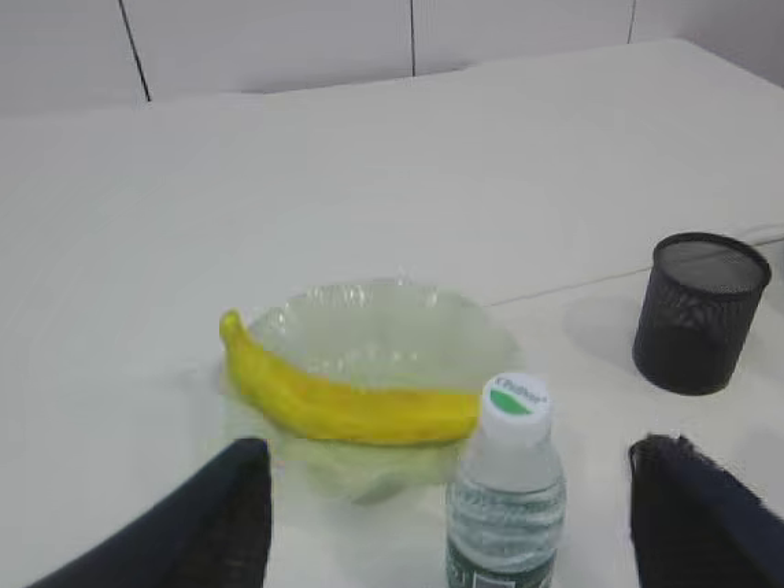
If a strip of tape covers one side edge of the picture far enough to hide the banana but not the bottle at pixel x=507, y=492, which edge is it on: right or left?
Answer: left
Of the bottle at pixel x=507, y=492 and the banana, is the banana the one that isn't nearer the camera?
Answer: yes
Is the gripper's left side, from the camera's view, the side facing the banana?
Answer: yes
